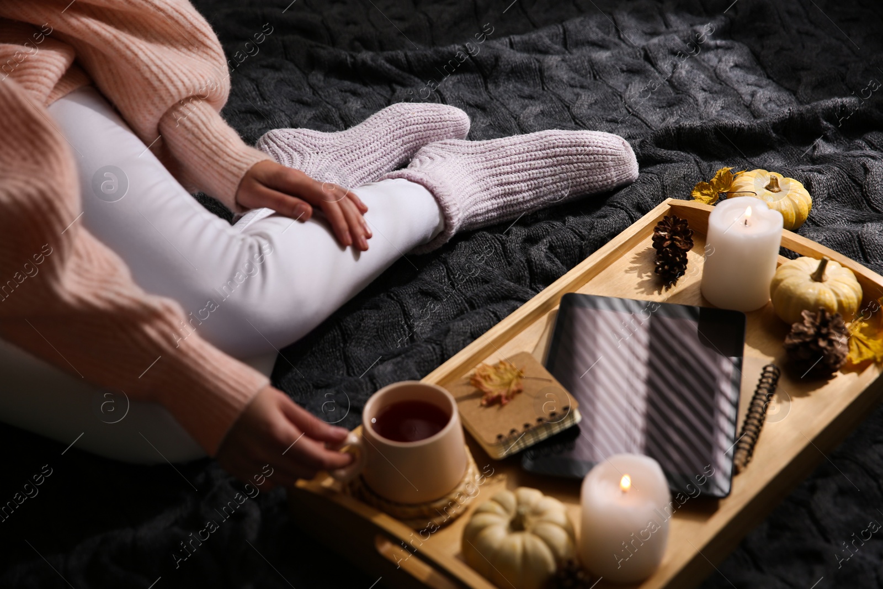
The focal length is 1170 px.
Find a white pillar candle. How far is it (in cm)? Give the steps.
Pixel: (623, 518)
Endpoints: (618, 582), (629, 454)
Size in pixels = sqrt((629 - 618)^2 + (582 - 454)^2) = 128 px
True size: about 9.3 cm
Distance from the camera = focal length * true size / size in pixels = 1170 * 9.3 / 128 = 85.0 cm
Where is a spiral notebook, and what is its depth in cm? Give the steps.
Pixel: (519, 412)
Endpoints: (461, 419), (576, 401)
Size in pixels = sqrt((576 - 461)^2 + (419 - 401)^2) = 116 px
True size: about 9.5 cm
Distance from the camera = focal length * true size / size in pixels = 1170 * 9.5 / 116 = 95.8 cm
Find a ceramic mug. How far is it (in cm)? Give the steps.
Pixel: (408, 459)
Endpoints: (344, 481), (459, 416)
Size in pixels = sqrt((459 - 344)^2 + (481 - 416)^2) = 132 px
True size: about 10.2 cm
Distance from the camera = focal length * true size / size in pixels = 1170 * 10.2 / 132 = 90.4 cm
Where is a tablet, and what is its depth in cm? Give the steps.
Pixel: (647, 388)
Endpoints: (548, 355), (735, 419)
Size in pixels = sqrt((735 - 548)^2 + (419 - 355)^2) = 198 px
True size: about 16.9 cm
Distance from the camera = focal length * true size / size in pixels = 1170 * 16.9 / 198 = 99.9 cm
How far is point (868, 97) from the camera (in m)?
1.48
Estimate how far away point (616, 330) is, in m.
1.05
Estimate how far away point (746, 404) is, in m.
0.99
